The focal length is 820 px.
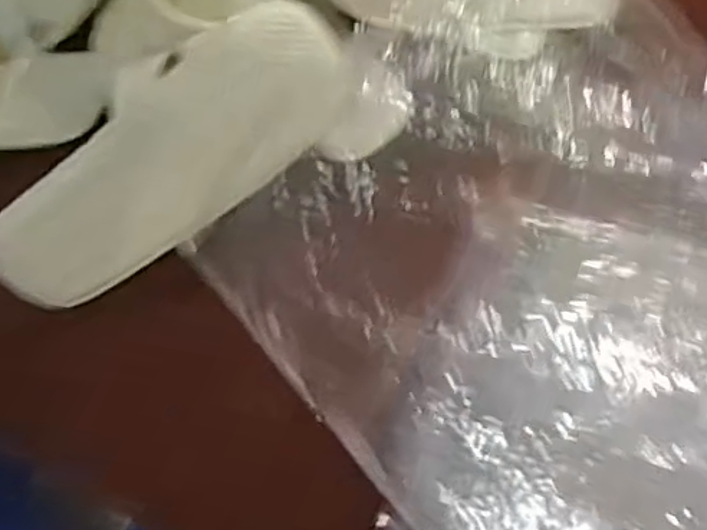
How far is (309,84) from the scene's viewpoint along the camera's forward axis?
0.61m

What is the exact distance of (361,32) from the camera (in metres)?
0.60

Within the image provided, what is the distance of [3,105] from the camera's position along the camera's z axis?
71.4 centimetres

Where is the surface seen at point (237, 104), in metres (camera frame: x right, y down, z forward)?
(-0.081, -0.117, 0.596)

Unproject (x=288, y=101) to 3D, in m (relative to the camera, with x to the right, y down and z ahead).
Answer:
(-0.047, -0.122, 0.609)

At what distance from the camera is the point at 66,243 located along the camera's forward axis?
23.60 inches

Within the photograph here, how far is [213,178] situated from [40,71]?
0.630 ft

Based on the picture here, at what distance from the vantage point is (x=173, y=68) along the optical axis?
1.875ft

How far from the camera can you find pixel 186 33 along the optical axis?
1.836 ft

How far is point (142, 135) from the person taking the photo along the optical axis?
586mm

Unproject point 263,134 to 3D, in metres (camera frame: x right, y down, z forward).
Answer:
(-0.065, -0.098, 0.615)

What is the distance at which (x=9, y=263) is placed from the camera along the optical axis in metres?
0.59

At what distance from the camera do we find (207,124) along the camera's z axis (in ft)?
1.95
